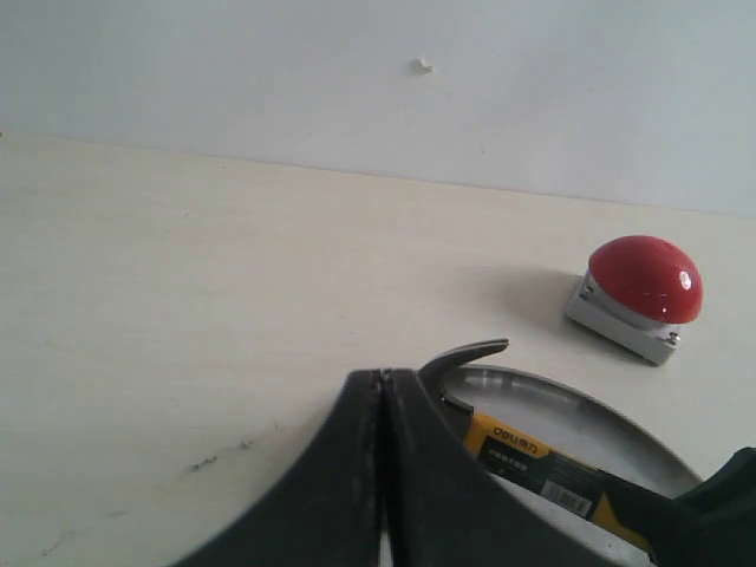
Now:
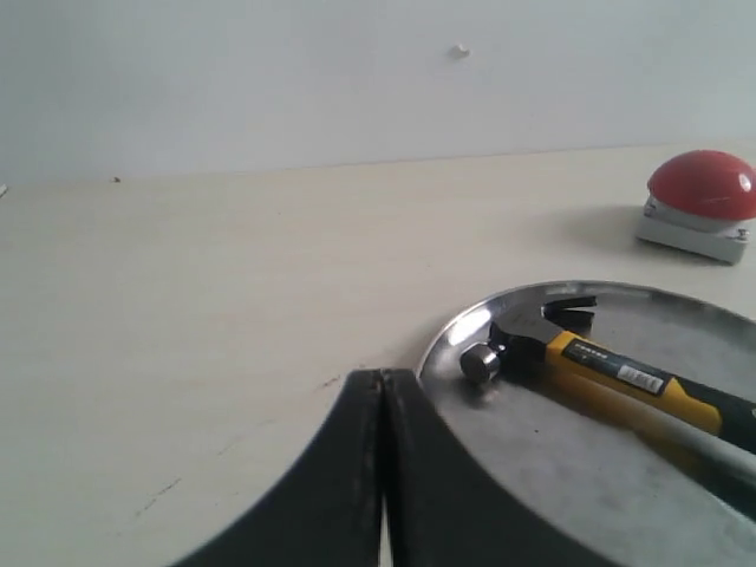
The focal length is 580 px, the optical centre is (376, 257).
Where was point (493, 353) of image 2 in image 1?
hidden
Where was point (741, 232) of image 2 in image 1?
[672, 335]
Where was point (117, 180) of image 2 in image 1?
[1, 133]
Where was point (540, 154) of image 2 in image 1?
[484, 190]
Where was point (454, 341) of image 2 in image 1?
hidden
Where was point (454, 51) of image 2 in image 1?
[416, 65]
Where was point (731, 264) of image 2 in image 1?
[656, 365]
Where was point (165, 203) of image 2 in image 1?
[52, 176]
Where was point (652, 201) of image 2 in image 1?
[590, 282]
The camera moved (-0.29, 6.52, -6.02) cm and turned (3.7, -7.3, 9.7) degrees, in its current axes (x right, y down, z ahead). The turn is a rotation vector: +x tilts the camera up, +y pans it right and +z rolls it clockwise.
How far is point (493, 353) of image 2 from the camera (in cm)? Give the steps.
In image 1: hidden, so can't triangulate
Depth ≈ 37.7 cm
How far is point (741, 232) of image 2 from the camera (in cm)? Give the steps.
In image 1: (672, 335)
Lens distortion: small
With the camera's turn undone = (672, 335) rotated by (-3.7, 7.3, -9.7) degrees = (788, 319)
Shift in y = 319 - 232 = 87 px
Pixels from centre = 319 - 257 = 62 px
Depth = (focal length * move down - pixels from centre * move ahead) / shift = (580 * 6.52 - 62 * (-6.02)) / 87 = (3781.6 - (-373.24)) / 87 = 4154.84 / 87 = 47.8 cm
